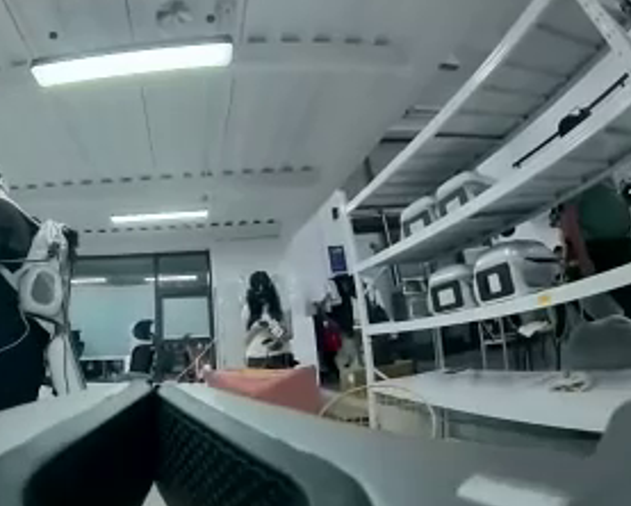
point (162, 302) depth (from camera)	16.0 ft
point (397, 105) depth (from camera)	10.6 ft
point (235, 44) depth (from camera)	6.6 ft
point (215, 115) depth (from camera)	8.8 ft
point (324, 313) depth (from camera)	17.9 ft
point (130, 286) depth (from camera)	15.3 ft
